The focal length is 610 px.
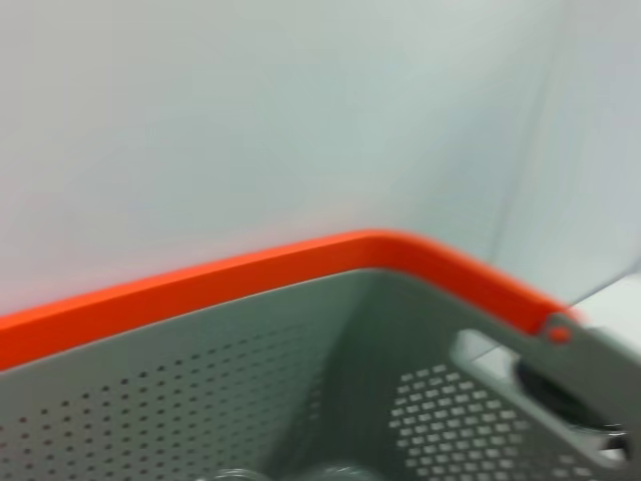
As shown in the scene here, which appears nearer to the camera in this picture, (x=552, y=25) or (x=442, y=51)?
(x=442, y=51)

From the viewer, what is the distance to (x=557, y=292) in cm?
65.6

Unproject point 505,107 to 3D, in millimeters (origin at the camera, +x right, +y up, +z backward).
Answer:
(137, 98, -438)

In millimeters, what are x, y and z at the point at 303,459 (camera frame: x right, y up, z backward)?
(-7, -155, -443)

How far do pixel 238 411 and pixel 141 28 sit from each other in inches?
9.24

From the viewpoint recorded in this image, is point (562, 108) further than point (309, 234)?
Yes

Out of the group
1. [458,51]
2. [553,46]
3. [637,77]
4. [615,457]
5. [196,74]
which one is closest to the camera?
[196,74]

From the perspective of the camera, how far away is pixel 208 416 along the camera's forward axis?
37.0 cm

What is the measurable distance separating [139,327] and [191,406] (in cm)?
7.3

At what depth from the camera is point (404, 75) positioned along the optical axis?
359 millimetres

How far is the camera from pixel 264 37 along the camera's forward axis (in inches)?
11.38

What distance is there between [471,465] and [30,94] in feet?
1.072

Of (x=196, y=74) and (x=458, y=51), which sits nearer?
(x=196, y=74)

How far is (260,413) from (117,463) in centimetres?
9.3

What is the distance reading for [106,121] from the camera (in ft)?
0.857

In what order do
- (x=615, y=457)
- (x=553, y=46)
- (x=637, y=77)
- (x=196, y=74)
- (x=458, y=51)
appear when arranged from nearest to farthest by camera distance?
(x=196, y=74)
(x=615, y=457)
(x=458, y=51)
(x=553, y=46)
(x=637, y=77)

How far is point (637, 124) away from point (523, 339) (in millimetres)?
357

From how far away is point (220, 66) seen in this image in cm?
28.2

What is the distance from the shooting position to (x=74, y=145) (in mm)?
258

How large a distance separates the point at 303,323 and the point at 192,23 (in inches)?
7.51

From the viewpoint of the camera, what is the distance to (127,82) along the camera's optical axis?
0.259 meters

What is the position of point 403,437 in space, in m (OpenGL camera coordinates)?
(0.062, -0.135, -0.429)

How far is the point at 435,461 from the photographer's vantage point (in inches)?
16.24
